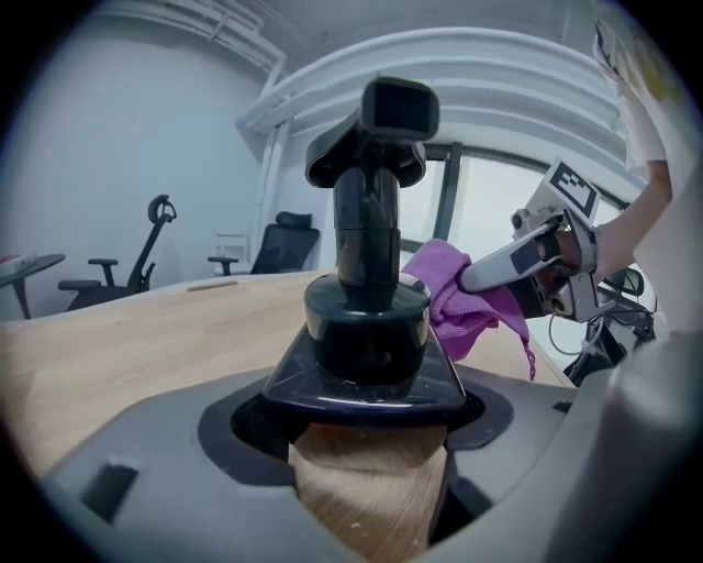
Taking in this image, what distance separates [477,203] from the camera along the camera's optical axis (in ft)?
3.410

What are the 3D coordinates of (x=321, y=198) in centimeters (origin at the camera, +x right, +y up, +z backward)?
(-31.4, 72.6, -133.6)

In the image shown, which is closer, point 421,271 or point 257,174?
point 421,271

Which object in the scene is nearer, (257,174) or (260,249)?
(260,249)

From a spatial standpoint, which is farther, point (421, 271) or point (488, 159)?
point (488, 159)

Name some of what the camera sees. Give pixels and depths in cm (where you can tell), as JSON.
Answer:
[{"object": "black soap dispenser", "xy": [368, 296]}, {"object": "cloth", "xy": [467, 291], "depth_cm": 13.9}]

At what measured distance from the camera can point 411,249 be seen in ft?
4.353

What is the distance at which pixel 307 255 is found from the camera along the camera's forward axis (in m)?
1.279

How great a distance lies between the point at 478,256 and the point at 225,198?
239.6 centimetres

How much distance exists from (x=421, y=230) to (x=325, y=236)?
80.7 cm

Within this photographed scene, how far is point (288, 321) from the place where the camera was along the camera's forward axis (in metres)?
0.237

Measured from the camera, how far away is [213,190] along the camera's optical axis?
47.98 inches

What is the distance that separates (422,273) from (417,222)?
132.5cm

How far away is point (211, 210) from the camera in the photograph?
1.264 metres

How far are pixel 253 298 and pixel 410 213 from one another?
4.449 feet

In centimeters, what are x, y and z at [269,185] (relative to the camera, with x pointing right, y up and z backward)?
(-84.1, 92.8, -135.2)

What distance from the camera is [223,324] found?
189 millimetres

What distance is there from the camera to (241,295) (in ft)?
0.936
